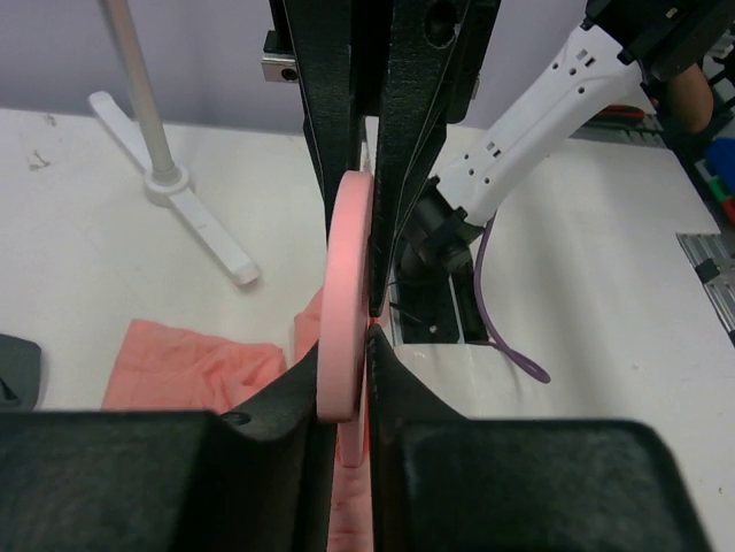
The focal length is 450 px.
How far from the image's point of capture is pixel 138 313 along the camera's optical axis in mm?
493

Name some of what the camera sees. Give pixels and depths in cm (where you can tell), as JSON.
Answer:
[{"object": "t-shirt", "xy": [191, 362], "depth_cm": 47.5}, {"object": "hanger", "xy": [346, 286]}]

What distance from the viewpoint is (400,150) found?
0.389 feet

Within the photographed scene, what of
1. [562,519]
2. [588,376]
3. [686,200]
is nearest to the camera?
[562,519]

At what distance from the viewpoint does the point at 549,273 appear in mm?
637

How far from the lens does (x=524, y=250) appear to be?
25.60 inches

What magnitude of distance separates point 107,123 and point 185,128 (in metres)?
0.10

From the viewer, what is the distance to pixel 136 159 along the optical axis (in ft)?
1.93

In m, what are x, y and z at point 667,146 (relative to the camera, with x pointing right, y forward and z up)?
(0.582, 0.878, 0.263)

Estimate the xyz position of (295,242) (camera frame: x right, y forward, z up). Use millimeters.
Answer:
(-103, 584, 49)

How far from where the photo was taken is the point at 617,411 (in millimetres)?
543

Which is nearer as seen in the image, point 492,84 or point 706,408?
point 706,408

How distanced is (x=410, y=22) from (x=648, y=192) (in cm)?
83.1

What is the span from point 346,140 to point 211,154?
1.902 ft

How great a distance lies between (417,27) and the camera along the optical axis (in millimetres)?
108

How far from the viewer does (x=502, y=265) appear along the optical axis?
0.63m

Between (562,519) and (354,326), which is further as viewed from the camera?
(354,326)

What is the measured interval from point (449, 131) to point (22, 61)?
623 millimetres
